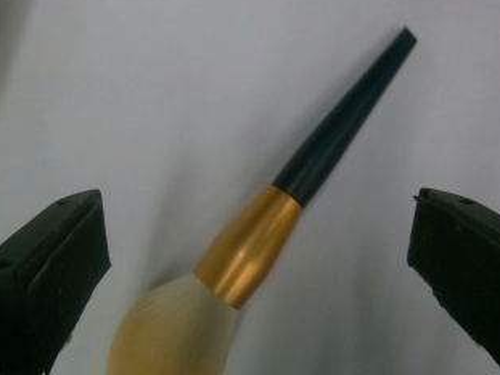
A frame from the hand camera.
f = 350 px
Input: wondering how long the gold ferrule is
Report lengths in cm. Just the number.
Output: 4.6
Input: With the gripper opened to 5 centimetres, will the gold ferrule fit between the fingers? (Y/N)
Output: Y.
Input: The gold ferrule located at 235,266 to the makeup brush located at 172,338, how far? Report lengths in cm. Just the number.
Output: 3.3
